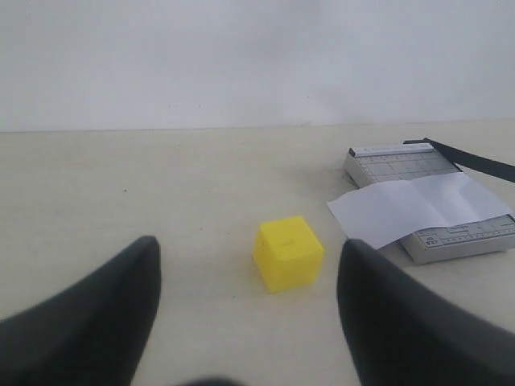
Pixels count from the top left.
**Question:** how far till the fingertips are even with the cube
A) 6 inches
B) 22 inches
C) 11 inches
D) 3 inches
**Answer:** C)

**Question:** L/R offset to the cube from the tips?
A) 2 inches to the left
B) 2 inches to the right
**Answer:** B)

